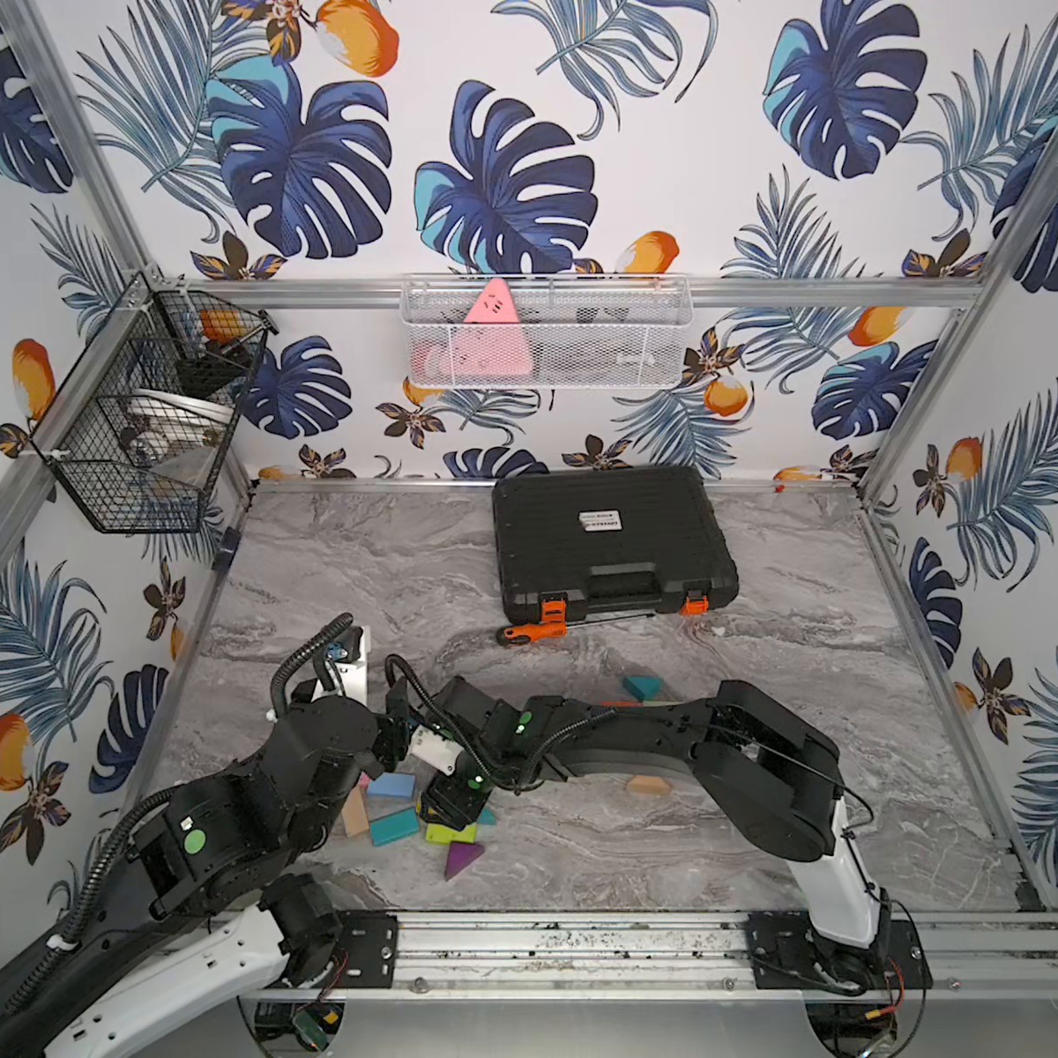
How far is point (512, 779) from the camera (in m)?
0.67
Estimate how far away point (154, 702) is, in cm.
99.9
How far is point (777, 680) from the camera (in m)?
1.00
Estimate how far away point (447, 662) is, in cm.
100.7
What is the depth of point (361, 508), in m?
1.21
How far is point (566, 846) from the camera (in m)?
0.84
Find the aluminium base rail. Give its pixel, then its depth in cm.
(441, 954), 77.1 cm
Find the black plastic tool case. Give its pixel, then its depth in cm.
(577, 540), 108.5 cm
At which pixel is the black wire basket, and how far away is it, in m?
(134, 439), 0.849 m
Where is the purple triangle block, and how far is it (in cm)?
(460, 855), 81.6 cm
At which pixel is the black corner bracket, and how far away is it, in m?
(233, 535), 1.163 m
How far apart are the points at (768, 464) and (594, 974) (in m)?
0.92
